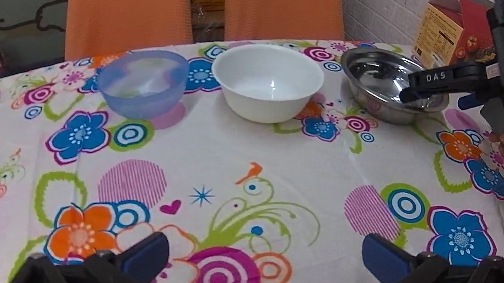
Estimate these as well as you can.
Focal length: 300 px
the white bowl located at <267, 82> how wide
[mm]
106 mm
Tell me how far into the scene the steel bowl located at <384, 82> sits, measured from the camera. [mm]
369 mm
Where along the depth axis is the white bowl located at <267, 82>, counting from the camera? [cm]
35.0 cm
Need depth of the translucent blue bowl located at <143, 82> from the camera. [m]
0.325 m
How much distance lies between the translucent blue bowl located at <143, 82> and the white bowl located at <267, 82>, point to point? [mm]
148 mm
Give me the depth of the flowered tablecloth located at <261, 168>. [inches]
10.6 in
